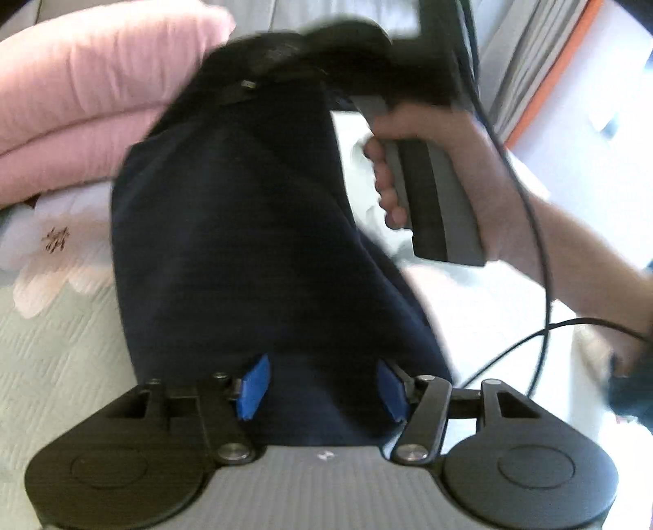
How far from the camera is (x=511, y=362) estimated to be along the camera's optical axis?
0.318 meters

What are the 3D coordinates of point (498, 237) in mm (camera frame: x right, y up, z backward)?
(109, 31, -166)

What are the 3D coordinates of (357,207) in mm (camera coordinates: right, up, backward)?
(46, 106, -398)

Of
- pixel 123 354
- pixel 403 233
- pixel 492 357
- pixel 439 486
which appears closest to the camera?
pixel 439 486

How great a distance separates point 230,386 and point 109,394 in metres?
0.161

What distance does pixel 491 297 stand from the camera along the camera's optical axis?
37.5 centimetres

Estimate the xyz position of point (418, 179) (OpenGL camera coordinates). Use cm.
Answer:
(5.5, 6.2, -16.1)

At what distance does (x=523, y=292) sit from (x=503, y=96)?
1497 millimetres

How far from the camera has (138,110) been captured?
0.262 m

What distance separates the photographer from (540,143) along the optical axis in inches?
48.09

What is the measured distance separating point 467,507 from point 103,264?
12.47 inches

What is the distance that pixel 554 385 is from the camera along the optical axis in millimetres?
319

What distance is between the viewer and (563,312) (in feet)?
1.391

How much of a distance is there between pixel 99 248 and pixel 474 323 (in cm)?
42.8

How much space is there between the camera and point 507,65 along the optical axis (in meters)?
1.098

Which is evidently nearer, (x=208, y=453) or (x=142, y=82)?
(x=208, y=453)

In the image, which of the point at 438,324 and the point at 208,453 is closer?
the point at 208,453

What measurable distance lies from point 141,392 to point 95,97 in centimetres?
34.0

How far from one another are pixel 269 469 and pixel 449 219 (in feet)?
0.524

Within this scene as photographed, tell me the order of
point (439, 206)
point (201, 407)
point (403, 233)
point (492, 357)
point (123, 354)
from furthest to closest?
1. point (403, 233)
2. point (492, 357)
3. point (123, 354)
4. point (439, 206)
5. point (201, 407)

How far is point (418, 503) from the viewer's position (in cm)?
4.3

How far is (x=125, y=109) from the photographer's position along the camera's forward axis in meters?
0.250

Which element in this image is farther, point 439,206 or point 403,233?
point 403,233
